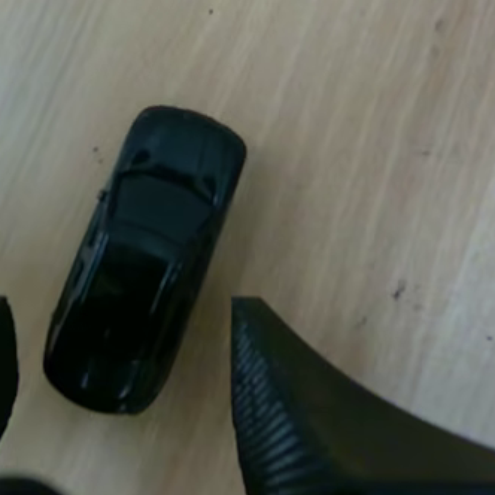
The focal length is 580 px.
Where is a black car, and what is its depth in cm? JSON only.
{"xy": [146, 248], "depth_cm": 12.1}
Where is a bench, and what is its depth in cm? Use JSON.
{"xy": [422, 23], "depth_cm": 14.2}
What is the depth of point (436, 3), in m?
0.14
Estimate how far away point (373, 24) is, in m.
0.14
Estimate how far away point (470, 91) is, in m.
0.14
